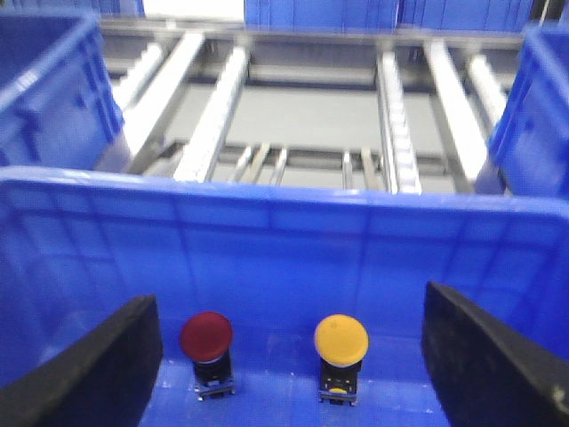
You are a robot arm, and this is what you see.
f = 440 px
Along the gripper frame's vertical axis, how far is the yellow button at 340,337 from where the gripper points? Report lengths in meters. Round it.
down: 0.13
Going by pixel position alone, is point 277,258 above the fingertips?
yes
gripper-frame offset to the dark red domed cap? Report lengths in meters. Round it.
left: 0.06 / down: 0.13 / forward: 0.17
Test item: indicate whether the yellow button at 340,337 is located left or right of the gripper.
right
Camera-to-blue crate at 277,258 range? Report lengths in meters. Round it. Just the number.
0.34
